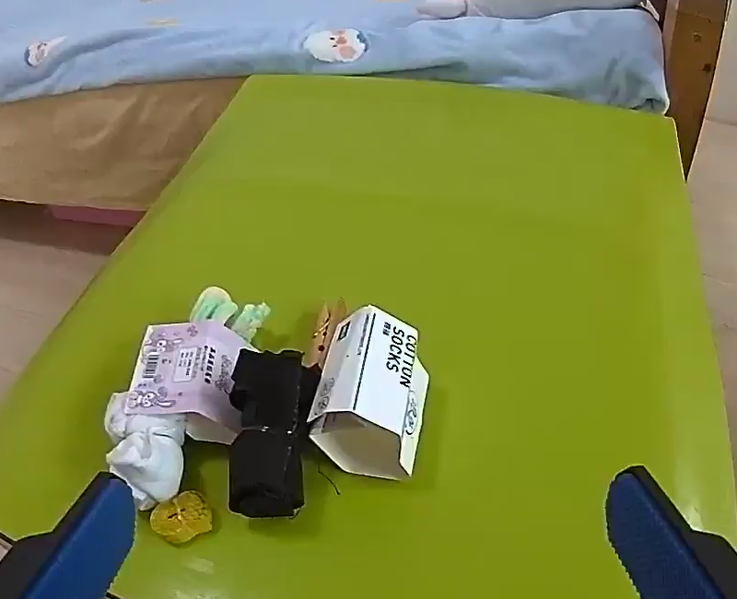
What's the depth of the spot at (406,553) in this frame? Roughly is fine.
Around 244 mm
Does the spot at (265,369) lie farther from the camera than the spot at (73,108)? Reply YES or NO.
NO
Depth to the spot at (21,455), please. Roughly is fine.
Around 285 mm
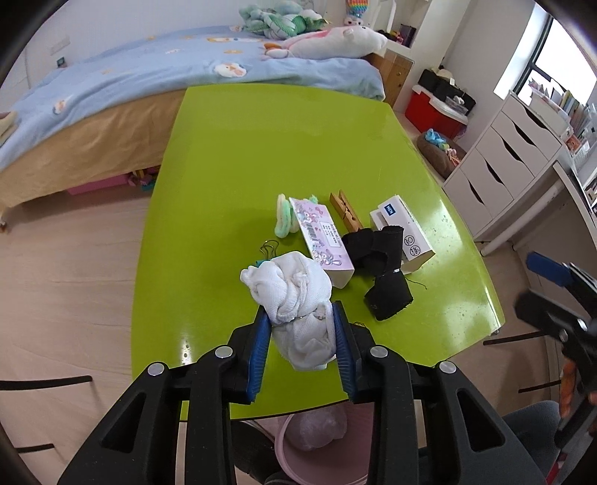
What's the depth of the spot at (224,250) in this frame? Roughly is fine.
Around 203 mm
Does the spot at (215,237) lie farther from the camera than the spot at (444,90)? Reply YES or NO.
NO
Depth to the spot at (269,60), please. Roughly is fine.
Around 418 mm
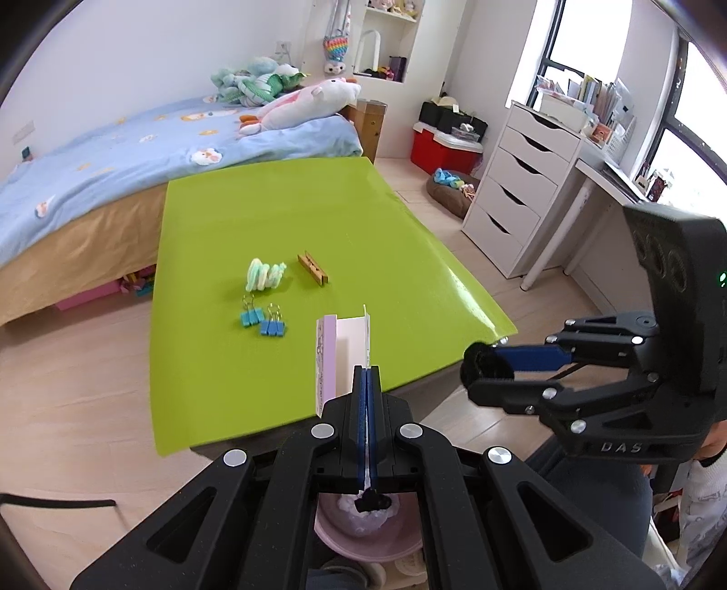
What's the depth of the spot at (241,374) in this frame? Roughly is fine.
Around 251 mm
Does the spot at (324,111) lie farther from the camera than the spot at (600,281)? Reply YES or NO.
NO
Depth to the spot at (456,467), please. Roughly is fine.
Around 61 mm
